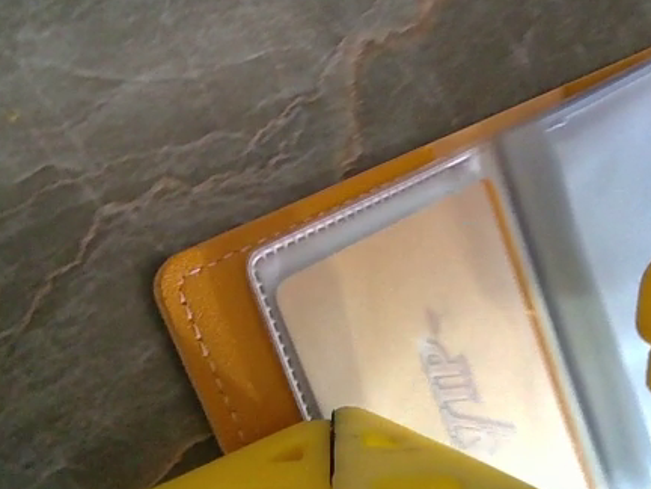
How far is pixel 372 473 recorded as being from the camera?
0.072 metres

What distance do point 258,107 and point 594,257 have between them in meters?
0.086

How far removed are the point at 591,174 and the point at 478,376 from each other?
57 mm

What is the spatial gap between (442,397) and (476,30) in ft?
0.253

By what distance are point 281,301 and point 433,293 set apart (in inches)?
1.24

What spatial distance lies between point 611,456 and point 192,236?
10.8 centimetres

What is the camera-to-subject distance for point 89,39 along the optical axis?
0.086 meters

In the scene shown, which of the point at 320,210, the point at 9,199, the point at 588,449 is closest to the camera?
the point at 9,199

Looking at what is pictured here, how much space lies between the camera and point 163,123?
9.2cm

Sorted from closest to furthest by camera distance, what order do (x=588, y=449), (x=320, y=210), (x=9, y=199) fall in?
1. (x=9, y=199)
2. (x=320, y=210)
3. (x=588, y=449)

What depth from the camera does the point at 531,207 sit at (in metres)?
0.127

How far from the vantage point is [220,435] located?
9.2 centimetres

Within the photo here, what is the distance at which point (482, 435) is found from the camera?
118 millimetres

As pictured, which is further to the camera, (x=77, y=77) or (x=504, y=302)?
(x=504, y=302)

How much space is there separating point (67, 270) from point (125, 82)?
0.029 metres

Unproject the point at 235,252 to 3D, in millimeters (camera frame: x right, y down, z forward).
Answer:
(-14, 1, 94)

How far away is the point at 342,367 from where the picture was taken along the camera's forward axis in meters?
0.102

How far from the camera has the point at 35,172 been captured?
0.271 feet

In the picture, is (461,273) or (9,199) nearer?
(9,199)

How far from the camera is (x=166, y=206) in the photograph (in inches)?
3.61

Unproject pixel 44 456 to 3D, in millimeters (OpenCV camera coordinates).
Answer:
(-39, 29, 83)

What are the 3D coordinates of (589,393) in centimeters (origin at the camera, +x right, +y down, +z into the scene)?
(6.0, 3.3, 13.3)

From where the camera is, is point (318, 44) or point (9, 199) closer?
point (9, 199)
